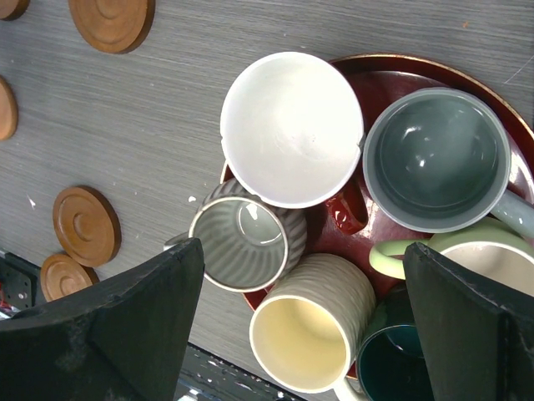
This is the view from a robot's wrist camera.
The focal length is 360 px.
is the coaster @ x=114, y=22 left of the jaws yes
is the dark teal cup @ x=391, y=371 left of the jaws no
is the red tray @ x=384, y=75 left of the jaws no
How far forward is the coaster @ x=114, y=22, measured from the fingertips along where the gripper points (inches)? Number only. 12.3
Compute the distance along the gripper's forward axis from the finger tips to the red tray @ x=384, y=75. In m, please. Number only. 0.193
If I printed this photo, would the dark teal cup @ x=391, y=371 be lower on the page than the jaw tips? yes
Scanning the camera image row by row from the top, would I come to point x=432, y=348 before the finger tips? no
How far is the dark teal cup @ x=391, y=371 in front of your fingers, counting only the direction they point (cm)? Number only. 0.9
